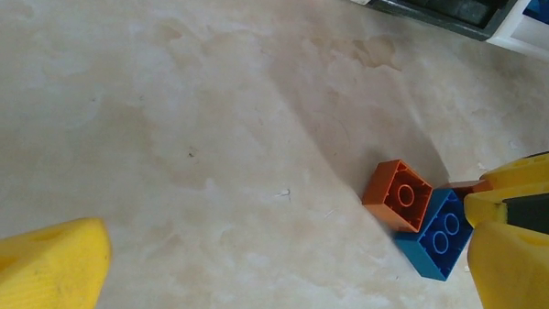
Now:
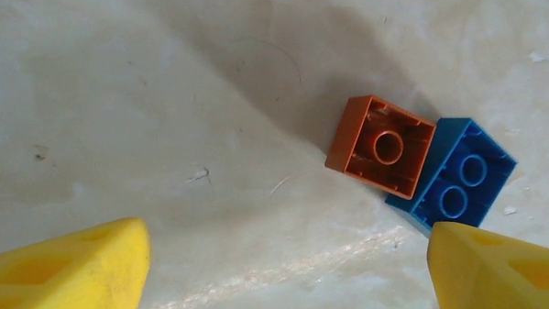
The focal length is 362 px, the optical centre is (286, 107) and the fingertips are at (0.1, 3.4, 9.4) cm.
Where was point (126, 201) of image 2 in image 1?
[237, 199]
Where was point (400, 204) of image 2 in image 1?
[410, 236]
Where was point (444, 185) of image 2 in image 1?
[435, 230]
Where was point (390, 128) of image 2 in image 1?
[407, 184]
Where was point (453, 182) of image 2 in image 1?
[440, 229]
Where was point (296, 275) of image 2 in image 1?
[333, 283]
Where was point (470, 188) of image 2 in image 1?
[450, 236]
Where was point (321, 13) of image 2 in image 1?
[365, 107]
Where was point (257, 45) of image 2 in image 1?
[328, 117]
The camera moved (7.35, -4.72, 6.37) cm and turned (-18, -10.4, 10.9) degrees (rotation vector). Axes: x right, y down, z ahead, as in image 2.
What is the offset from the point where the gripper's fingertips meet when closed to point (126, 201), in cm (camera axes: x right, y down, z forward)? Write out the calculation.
In image 1: (237, 199)
Lens distortion: small
Corrected for the turn = (237, 199) rotated by (18, 10.4, -10.9) degrees = (311, 85)
Disparity in x = 311 - 126 = 185 px
Pixels from centre = 311 - 286 = 25 px
Depth = (focal length × move right - pixels from centre × move ahead) / disparity = (362 × 7.35 - 25 × 6.37) / 185 = (2660.7 - 159.25) / 185 = 2501.45 / 185 = 13.5 cm
Right of the camera = (x - centre x) × depth / focal length = (126 - 286) × 13.5 / 362 = -6.0 cm
Down from the camera = (y - centre y) × depth / focal length = (201 - 107) × 13.5 / 362 = 3.5 cm
Offset = (right, down, depth) - fingertips = (-6.0, 3.5, 13.5) - (0.1, 3.4, 9.4) = (-6.1, 0.1, 4.1) cm
Between the fingers? no
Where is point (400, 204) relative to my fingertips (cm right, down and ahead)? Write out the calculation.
In image 1: (410, 236)
Lens distortion: small
Corrected for the turn = (410, 236) rotated by (18, 10.4, -10.9) degrees = (493, 91)
Disparity in y = 91 - 204 = -113 px
Pixels from centre = 91 - 107 = -16 px
Depth = (focal length × move down - pixels from centre × move ahead) / disparity = (362 × (-4.72) - (-16) × 6.37) / (-113) = (-1708.64 - (-101.92)) / (-113) = -1606.72 / (-113) = 14.2 cm
Right of the camera = (x - centre x) × depth / focal length = (400 - 286) × 14.2 / 362 = 4.5 cm
Down from the camera = (y - centre y) × depth / focal length = (204 - 107) × 14.2 / 362 = 3.8 cm
Offset = (right, down, depth) - fingertips = (4.5, 3.8, 14.2) - (0.1, 3.4, 9.4) = (4.4, 0.4, 4.8) cm
Between the fingers? no
